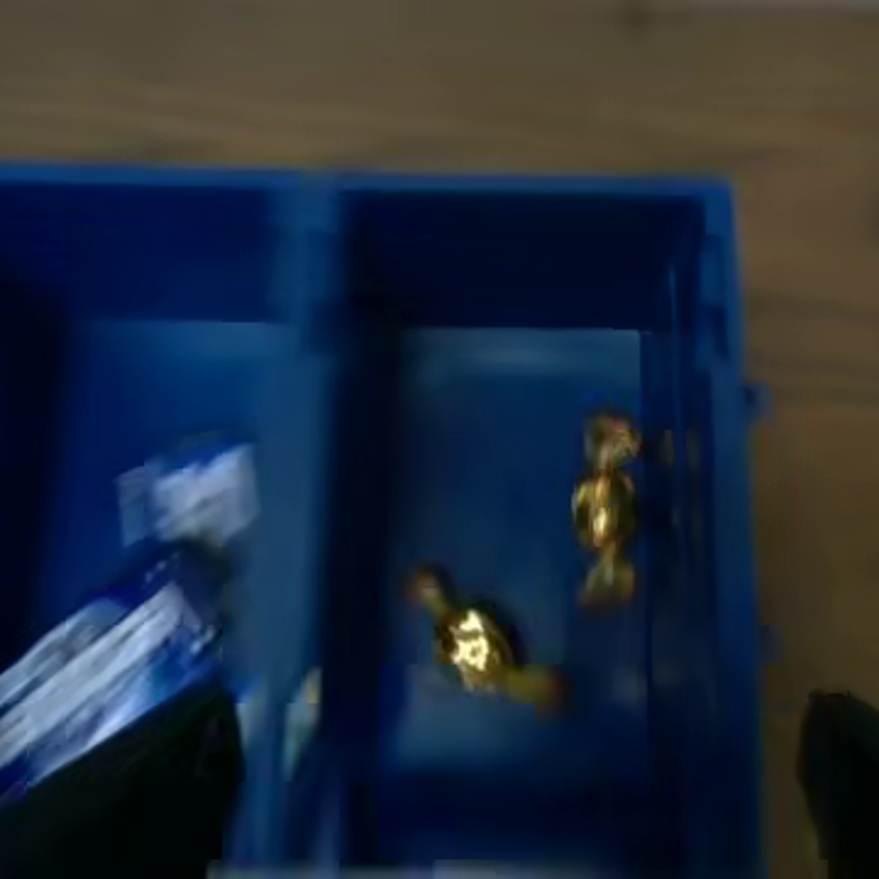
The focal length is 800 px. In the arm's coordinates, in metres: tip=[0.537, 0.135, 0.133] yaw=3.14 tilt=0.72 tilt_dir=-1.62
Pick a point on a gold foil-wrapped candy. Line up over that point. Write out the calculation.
Gold foil-wrapped candy: at (472, 638)
Going straight down, the gripper lands at: (515, 658)
Error right in the picture ≈ -0.012 m
Error up in the picture ≈ 0.005 m
Picture right, in the arm's axes = (cos(yaw), sin(yaw)) = (cos(3.14), sin(3.14)) = (-1.000, 0.002)
Picture up, in the arm's axes = (-sin(yaw), cos(yaw)) = (-0.002, -1.000)
Move = error right × picture right + error up × picture up = -0.012 × (-1.000, 0.002) + 0.005 × (-0.002, -1.000) = (0.012, -0.005) m
Goal = tip + move = (0.537, 0.135) + (0.012, -0.005) = (0.549, 0.130) m
Length of the move = √(0.012² + (-0.005)²) = 0.013 m
Lined up already (within 0.02 m)? 0.013 < 0.02, so yes
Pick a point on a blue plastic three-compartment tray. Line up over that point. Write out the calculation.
Blue plastic three-compartment tray: at (28, 321)
Going straight down, the gripper lands at: (515, 658)
Error right in the picture ≈ -0.142 m
Error up in the picture ≈ 0.090 m
Picture right, in the arm's axes = (cos(yaw), sin(yaw)) = (cos(3.14), sin(3.14)) = (-1.000, 0.002)
Picture up, in the arm's axes = (-sin(yaw), cos(yaw)) = (-0.002, -1.000)
Move = error right × picture right + error up × picture up = -0.142 × (-1.000, 0.002) + 0.090 × (-0.002, -1.000) = (0.142, -0.090) m
Goal = tip + move = (0.537, 0.135) + (0.142, -0.090) = (0.679, 0.045) m
Length of the move = √(0.142² + (-0.090)²) = 0.168 m
Lined up already (within 0.02 m)? 0.168 ≥ 0.02, so no
